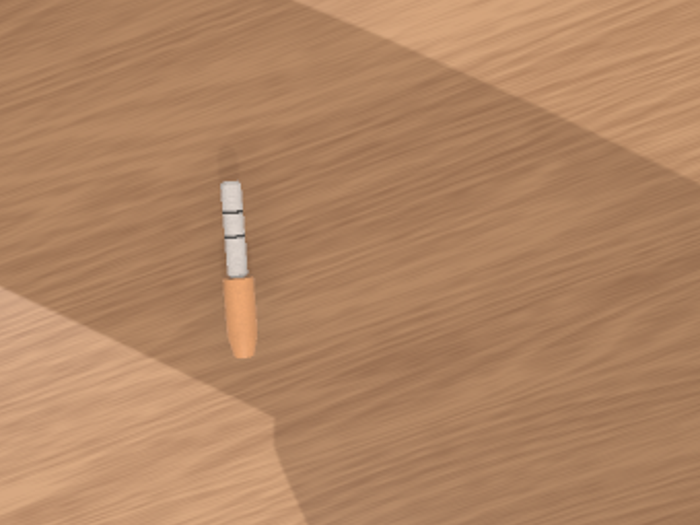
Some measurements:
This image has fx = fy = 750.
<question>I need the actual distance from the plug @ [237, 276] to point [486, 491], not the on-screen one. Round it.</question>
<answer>11 cm</answer>
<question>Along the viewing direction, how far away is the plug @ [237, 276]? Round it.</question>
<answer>23 cm</answer>
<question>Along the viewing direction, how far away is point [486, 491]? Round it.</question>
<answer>26 cm</answer>
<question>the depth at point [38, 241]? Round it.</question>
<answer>23 cm</answer>
